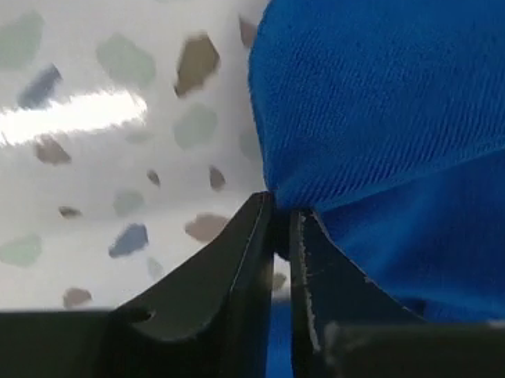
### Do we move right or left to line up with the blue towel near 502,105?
right

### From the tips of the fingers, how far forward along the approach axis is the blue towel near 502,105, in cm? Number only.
2.2

